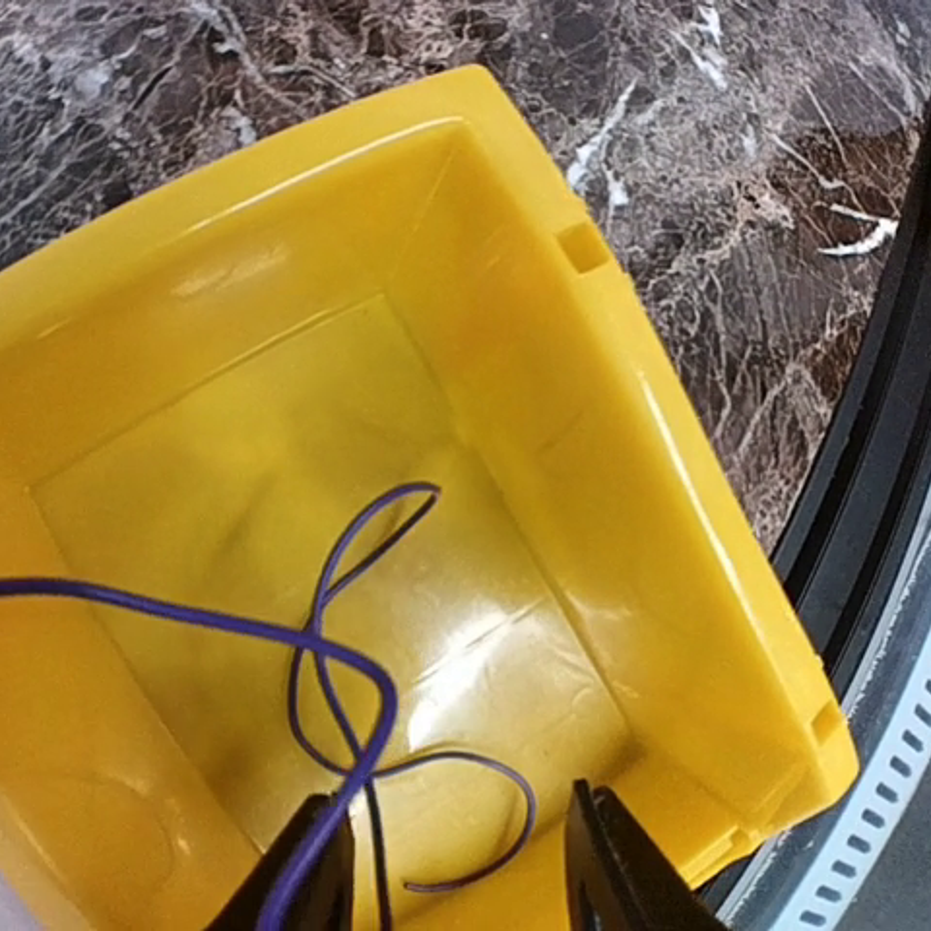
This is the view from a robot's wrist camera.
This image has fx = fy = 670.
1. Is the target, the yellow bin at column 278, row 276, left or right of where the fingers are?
Left
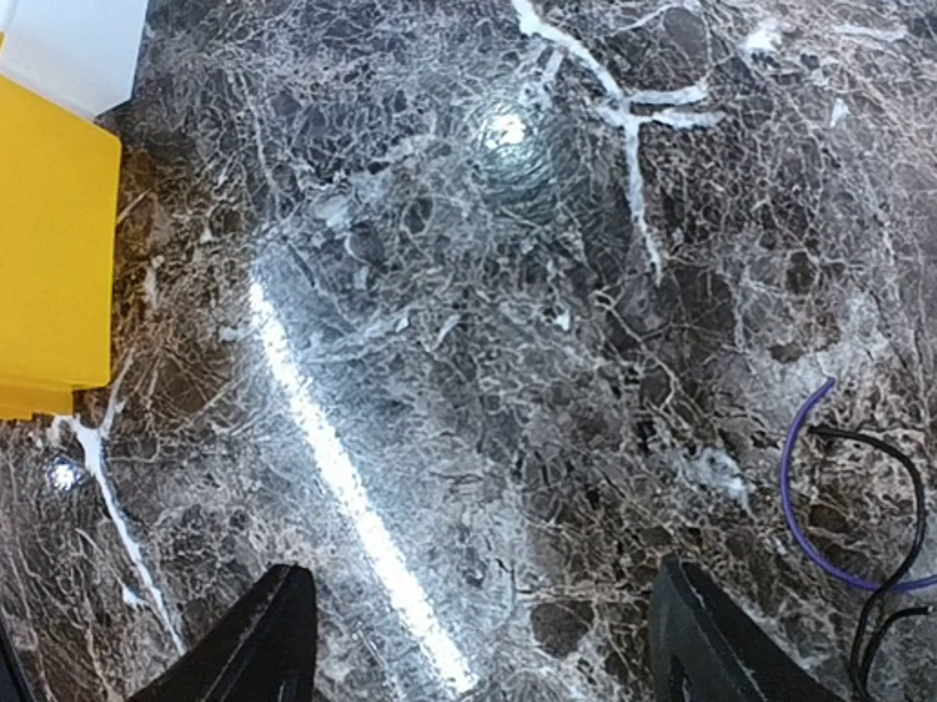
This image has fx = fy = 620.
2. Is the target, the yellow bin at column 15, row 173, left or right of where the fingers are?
Left
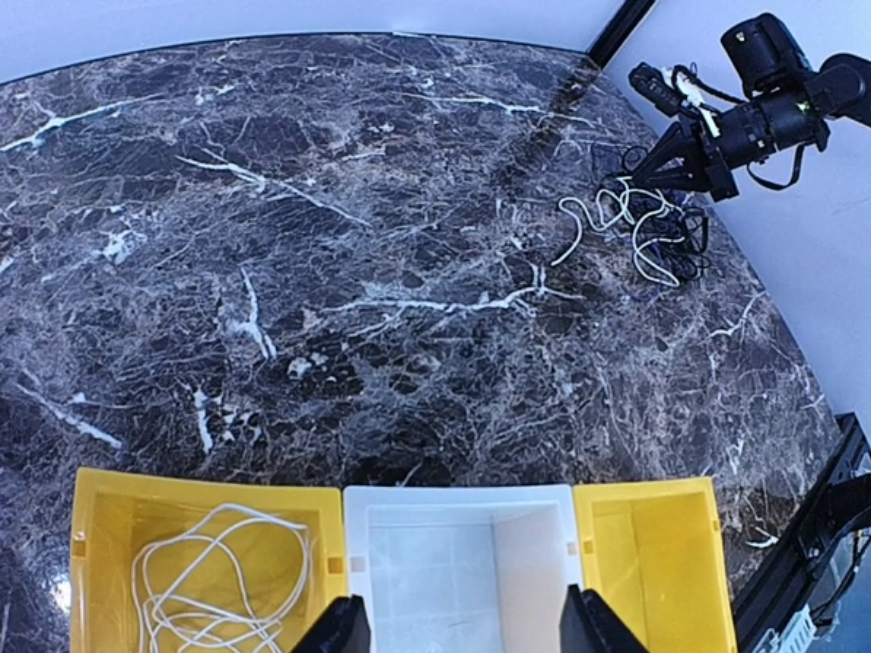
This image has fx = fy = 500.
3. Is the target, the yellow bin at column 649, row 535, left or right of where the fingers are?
Right
